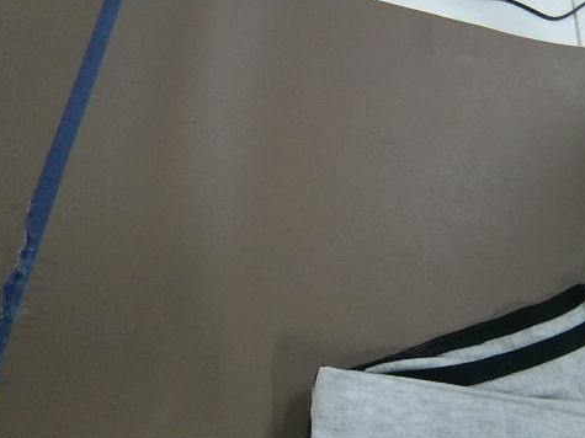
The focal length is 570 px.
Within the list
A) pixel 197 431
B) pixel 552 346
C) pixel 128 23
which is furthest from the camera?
pixel 128 23

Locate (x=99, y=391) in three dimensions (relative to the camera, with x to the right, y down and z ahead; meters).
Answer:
(-0.084, 0.076, 0.252)

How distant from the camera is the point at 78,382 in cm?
25.2

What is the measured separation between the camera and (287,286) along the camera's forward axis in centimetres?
29.0

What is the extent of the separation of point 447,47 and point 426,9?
0.637 ft

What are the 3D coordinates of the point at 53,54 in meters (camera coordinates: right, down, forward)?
(-0.131, -0.090, 0.329)

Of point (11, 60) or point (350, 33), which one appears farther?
point (350, 33)

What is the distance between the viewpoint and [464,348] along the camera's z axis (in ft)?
0.938

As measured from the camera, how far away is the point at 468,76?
381 mm

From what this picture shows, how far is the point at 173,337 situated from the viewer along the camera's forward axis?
26.8cm

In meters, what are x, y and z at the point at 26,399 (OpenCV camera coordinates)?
(-0.112, 0.077, 0.246)

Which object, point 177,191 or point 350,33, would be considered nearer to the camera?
point 177,191

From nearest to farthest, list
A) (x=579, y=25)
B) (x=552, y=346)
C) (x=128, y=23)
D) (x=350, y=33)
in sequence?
1. (x=552, y=346)
2. (x=128, y=23)
3. (x=350, y=33)
4. (x=579, y=25)

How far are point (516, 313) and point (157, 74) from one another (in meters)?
0.241

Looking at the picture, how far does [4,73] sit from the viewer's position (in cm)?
31.8

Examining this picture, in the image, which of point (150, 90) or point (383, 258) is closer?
point (383, 258)

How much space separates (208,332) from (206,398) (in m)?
0.030

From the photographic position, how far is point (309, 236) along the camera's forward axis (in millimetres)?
305

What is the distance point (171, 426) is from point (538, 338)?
7.55 inches

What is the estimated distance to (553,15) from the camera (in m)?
0.594

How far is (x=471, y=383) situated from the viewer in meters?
0.277

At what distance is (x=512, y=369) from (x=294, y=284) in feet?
0.395

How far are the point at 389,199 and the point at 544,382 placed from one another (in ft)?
0.419
